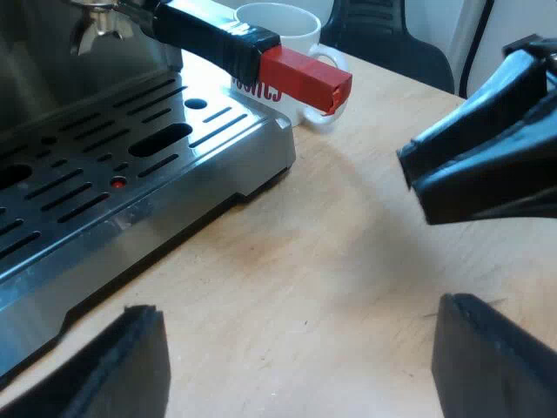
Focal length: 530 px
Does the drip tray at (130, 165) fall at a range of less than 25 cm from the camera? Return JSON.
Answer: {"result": false}
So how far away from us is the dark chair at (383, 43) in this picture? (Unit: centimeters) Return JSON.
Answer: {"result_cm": 109.5}
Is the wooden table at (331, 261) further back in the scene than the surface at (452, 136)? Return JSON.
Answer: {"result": true}
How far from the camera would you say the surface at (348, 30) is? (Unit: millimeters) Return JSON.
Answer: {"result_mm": 1105}
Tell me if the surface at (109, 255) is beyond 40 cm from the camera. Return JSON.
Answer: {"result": false}
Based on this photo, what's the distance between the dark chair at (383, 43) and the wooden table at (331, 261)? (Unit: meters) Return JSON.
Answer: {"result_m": 0.824}
